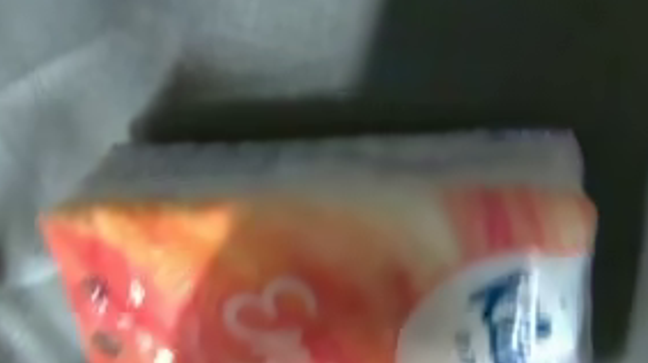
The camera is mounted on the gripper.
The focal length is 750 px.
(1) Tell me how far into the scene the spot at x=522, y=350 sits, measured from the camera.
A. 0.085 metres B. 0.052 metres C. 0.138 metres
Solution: A. 0.085 metres
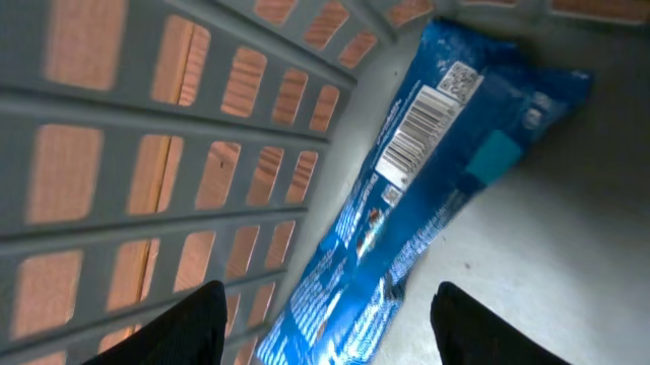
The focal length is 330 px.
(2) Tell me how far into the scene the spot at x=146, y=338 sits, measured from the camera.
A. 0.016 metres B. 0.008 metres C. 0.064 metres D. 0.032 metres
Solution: C. 0.064 metres
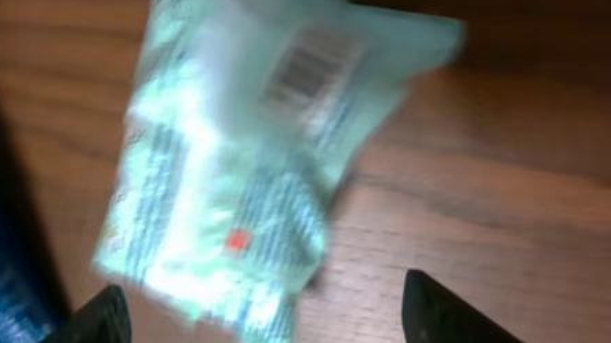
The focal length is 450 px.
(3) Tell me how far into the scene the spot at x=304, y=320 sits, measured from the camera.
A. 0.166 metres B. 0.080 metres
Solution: A. 0.166 metres
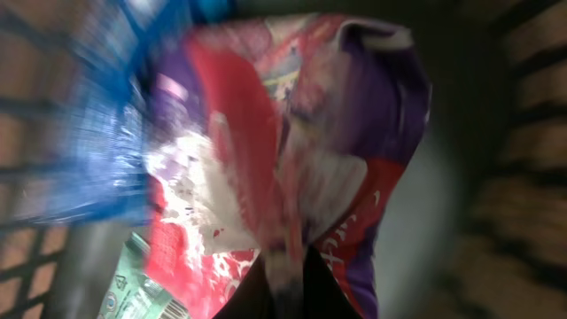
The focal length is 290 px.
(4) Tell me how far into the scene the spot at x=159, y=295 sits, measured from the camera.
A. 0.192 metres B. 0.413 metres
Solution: A. 0.192 metres
